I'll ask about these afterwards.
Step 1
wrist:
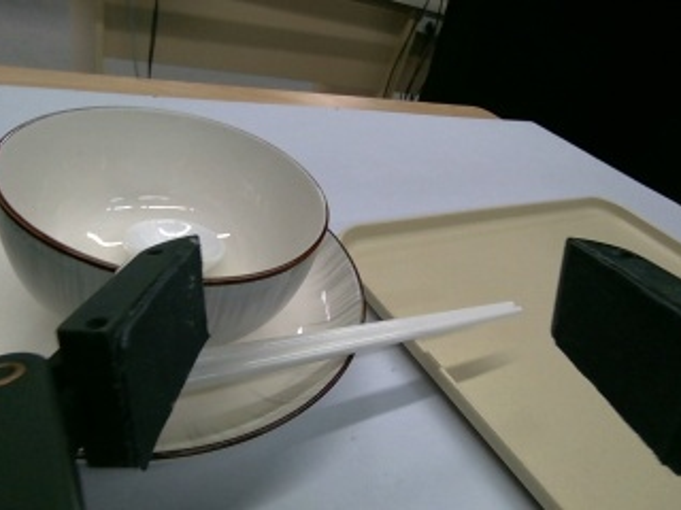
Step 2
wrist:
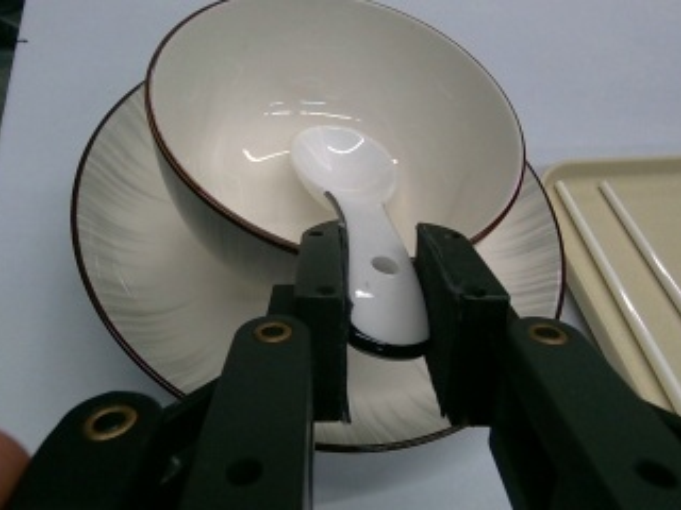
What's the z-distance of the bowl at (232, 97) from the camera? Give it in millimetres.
166
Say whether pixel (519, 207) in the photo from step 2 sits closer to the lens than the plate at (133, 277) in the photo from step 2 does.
no
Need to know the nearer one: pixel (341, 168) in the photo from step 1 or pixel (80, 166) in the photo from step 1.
pixel (80, 166) in the photo from step 1
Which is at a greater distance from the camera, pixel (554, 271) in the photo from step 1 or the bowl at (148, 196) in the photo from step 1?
pixel (554, 271) in the photo from step 1
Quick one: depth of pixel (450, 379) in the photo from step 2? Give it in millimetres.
80
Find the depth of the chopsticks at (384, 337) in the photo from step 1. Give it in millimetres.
187
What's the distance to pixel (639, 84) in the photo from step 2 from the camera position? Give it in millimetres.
318
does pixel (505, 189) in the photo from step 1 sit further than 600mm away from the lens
no
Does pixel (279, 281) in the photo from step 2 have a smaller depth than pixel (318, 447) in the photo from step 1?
yes
